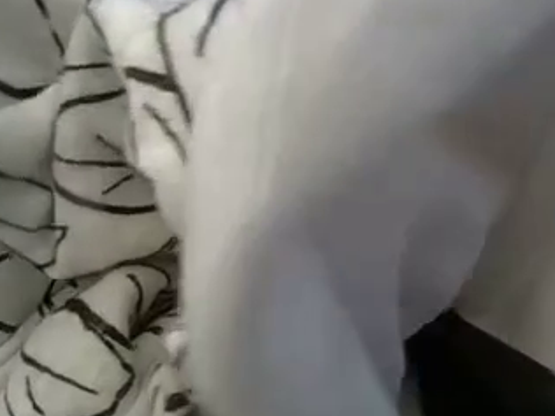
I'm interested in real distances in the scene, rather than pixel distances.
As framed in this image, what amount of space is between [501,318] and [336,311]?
53 millimetres

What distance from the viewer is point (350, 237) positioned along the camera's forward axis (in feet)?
0.24

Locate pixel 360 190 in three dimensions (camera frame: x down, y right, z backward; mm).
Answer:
(-2, 11, -75)

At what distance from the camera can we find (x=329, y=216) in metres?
0.07

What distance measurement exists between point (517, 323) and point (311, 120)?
6.7 centimetres

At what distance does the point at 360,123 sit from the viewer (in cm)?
7.4

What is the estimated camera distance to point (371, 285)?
76 mm

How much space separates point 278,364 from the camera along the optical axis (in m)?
0.07

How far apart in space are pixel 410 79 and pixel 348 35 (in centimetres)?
1.0

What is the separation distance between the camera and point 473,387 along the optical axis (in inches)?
2.84

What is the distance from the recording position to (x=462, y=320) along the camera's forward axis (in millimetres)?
92

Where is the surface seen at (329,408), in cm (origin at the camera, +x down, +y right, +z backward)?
(2.5, 0.6, -6.8)

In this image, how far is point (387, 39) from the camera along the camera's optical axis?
0.251ft

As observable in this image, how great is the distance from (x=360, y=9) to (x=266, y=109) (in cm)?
1.8

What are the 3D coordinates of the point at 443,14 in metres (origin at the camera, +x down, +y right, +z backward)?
(-0.026, 0.023, -0.077)

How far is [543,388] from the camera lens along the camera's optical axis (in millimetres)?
67
